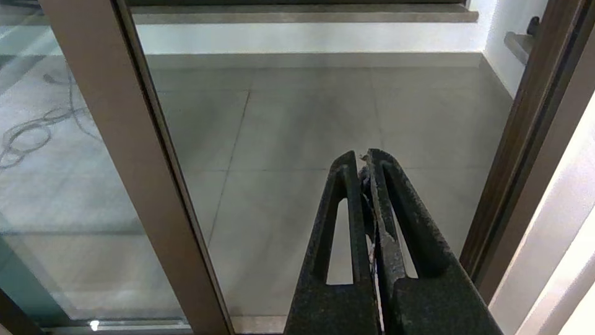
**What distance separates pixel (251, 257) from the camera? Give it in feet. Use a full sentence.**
By my estimate, pixel (251, 257) is 4.0 feet from the camera.

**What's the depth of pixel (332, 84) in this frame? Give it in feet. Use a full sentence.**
Measured from the camera, pixel (332, 84) is 5.9 feet away.

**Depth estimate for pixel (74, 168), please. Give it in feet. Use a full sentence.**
The distance between the camera and pixel (74, 168) comes out to 2.1 feet.

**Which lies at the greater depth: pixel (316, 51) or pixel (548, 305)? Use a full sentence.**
Of pixel (316, 51) and pixel (548, 305), the one farther from the camera is pixel (316, 51).

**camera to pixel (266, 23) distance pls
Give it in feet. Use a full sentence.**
The distance between the camera and pixel (266, 23) comes out to 6.3 feet.

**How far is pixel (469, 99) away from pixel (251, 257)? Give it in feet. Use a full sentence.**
Going straight from pixel (469, 99) to pixel (251, 257) covers 3.7 feet.

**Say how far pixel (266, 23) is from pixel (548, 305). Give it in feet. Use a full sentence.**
The actual distance between pixel (266, 23) and pixel (548, 305) is close to 5.6 feet.

